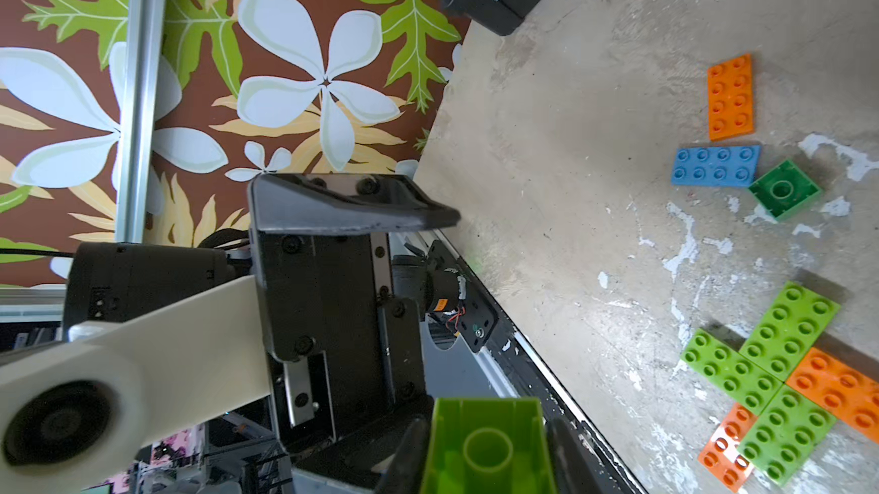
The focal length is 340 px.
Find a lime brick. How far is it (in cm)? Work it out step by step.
Pixel: (486, 470)
Edge pixels: (421, 473), (553, 473)
Apparent size = 553 − 421 = 132 px
True size ≈ 3.0 cm
Distance = focal length × true size ÷ apparent size = 340 × 3.0 ÷ 132 = 7.7 cm
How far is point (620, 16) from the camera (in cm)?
39.0
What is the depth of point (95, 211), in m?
0.490
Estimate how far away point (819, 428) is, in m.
0.237
